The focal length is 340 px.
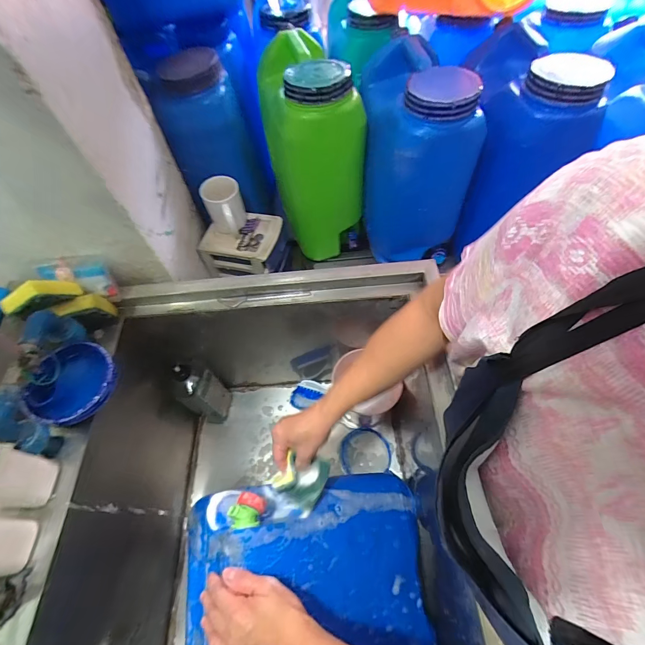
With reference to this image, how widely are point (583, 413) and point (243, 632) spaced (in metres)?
0.393

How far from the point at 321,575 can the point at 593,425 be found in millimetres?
422

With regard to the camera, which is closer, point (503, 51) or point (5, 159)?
point (5, 159)

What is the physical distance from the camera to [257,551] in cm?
42.8

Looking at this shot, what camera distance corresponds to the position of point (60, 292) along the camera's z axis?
1.748 feet

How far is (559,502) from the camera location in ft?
0.735

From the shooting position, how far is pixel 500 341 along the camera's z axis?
0.282 m

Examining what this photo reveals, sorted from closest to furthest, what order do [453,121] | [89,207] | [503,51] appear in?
[89,207], [453,121], [503,51]

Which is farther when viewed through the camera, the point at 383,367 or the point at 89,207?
the point at 89,207

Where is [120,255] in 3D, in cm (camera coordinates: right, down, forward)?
(-34.2, -11.3, 57.6)

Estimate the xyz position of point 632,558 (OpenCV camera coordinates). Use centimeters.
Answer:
(15.1, 11.6, 16.7)

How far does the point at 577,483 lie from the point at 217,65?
834mm

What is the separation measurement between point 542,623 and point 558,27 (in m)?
1.027

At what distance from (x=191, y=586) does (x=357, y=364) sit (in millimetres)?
388

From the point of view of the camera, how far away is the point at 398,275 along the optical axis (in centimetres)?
59.2

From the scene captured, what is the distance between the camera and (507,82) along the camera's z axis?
66.2cm

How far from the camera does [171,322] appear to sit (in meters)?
0.682

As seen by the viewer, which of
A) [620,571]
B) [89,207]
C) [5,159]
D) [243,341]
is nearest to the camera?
[620,571]

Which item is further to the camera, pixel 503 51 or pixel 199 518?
pixel 503 51

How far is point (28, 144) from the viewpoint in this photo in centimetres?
41.2

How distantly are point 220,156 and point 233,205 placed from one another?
0.407 ft

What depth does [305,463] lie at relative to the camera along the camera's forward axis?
49.5cm

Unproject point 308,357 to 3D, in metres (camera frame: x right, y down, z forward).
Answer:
(-0.038, 0.094, 0.905)
